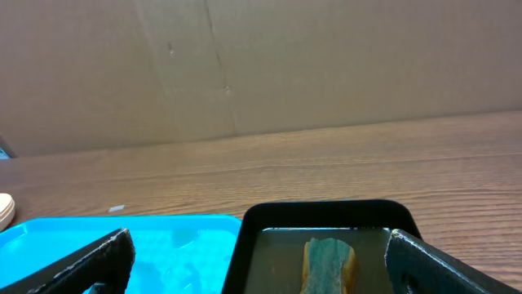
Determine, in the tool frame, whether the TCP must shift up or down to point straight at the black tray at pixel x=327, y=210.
down
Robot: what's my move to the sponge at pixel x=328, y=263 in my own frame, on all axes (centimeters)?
right: 7 cm, down: 14 cm, forward: 12 cm
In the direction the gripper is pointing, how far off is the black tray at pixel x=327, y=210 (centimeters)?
19 cm
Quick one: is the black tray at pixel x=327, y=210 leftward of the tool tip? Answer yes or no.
no
